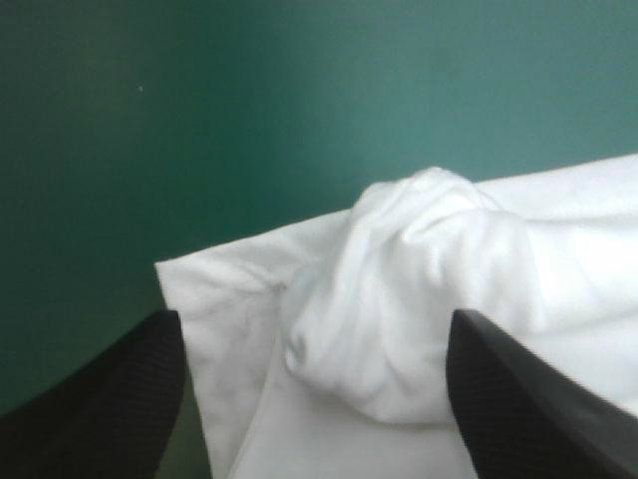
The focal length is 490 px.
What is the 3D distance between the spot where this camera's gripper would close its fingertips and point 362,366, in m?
0.034

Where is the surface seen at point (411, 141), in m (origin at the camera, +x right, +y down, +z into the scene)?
(0.034, -0.026, 0.173)

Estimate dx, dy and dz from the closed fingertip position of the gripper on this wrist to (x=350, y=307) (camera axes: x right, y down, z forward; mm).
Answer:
(9, -4, 28)

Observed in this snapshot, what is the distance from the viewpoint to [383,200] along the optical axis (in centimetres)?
15.5

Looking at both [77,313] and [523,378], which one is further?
[77,313]

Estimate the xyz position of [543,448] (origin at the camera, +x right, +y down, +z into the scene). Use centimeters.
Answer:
(3.4, 3.5, 7.5)

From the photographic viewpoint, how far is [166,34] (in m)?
0.185

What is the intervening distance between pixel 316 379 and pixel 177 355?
0.049 metres

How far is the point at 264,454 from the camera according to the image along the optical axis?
169 millimetres

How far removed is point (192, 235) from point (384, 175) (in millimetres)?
72

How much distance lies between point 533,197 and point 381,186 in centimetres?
5.3

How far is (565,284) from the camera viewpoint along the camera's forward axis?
16.1cm

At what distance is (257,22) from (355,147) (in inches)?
2.31

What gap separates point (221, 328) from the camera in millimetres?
175

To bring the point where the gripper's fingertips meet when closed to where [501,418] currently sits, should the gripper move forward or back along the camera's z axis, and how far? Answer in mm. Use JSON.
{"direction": "back", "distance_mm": 29}

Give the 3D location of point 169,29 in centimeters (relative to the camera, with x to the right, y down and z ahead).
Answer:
(-5.4, -6.9, 18.5)

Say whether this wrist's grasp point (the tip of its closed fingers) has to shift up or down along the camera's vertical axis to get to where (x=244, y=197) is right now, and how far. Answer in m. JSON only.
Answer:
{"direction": "up", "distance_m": 0.038}

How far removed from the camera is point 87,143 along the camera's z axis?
0.186m

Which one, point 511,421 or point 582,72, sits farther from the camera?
point 582,72

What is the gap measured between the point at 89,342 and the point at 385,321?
0.110 meters

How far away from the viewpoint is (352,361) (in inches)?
5.80

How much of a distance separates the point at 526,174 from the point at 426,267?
0.178 feet

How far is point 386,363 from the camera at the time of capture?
5.87 inches

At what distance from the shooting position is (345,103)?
177mm

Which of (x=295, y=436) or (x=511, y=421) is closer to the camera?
(x=511, y=421)
